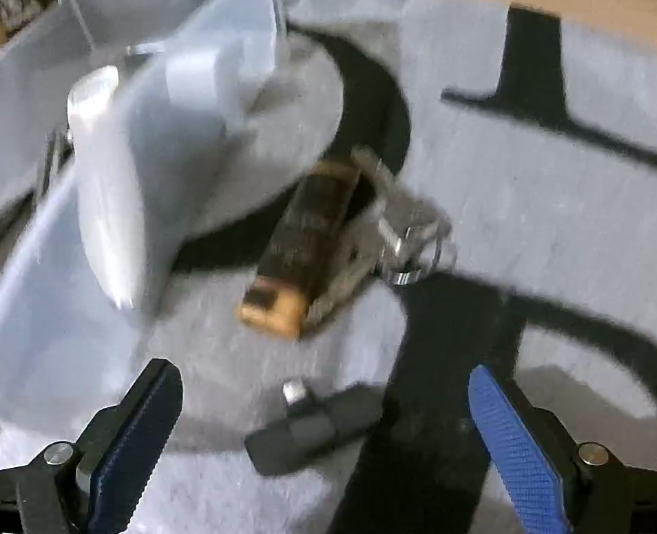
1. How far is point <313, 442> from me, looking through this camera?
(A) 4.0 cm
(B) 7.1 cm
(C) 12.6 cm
(C) 12.6 cm
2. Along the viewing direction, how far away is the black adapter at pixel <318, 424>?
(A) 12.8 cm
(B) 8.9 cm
(A) 12.8 cm
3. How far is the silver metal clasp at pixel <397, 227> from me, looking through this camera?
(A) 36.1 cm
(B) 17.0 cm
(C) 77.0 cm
(B) 17.0 cm
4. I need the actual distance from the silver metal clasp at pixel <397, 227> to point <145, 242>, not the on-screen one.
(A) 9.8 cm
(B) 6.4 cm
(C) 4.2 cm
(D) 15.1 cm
(A) 9.8 cm
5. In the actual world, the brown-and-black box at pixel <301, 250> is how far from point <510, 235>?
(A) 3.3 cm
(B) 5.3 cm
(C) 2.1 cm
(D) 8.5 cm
(D) 8.5 cm
